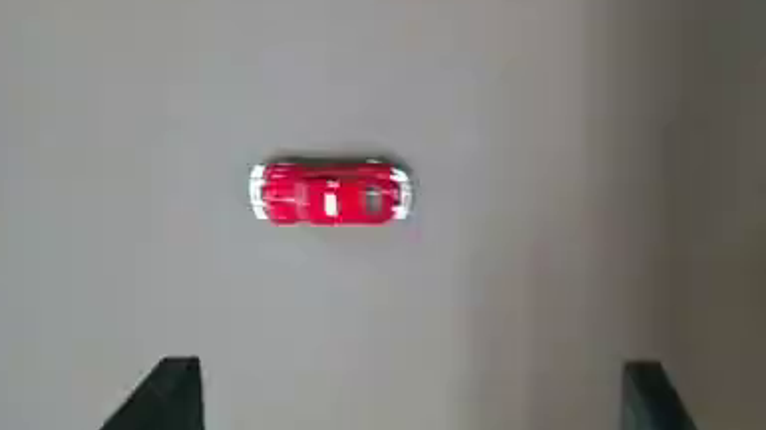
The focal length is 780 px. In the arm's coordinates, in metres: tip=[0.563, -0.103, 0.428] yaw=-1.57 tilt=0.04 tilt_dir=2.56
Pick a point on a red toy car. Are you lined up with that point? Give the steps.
Red toy car: at (315, 194)
Going straight down, the gripper lands at: (467, 104)
Offset right in the image ≈ -0.110 m
Offset up in the image ≈ -0.063 m
Image right, in the arm's axes = (cos(yaw), sin(yaw)) = (cos(-1.57), sin(-1.57)) = (0.001, -1.000)
Image up, in the arm's axes = (-sin(yaw), cos(yaw)) = (1.000, 0.001)
Move = offset right * image right + offset up * image up = -0.110 * (0.001, -1.000) + (-0.063) * (1.000, 0.001) = (-0.063, 0.110) m
Goal = tip + move = (0.563, -0.103) + (-0.063, 0.110) = (0.500, 0.007) m
Length of the move = sqrt((-0.063)^2 + 0.110^2) = 0.127 m
Lined up (within 0.02 m)? 0.127 >= 0.02, so no
